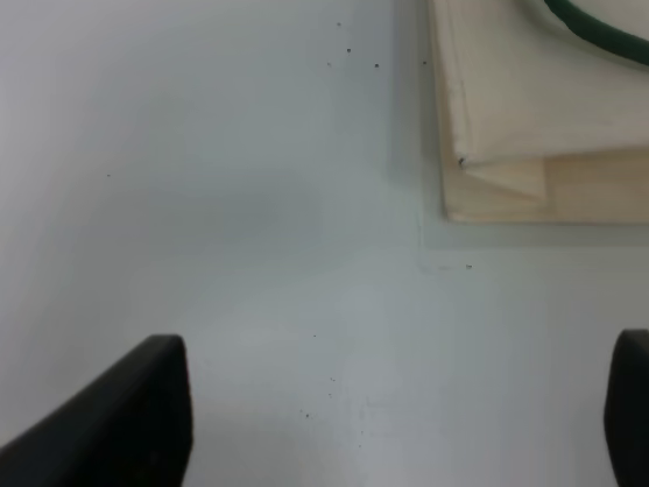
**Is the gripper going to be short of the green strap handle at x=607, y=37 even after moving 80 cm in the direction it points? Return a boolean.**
False

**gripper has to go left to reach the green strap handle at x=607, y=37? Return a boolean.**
False

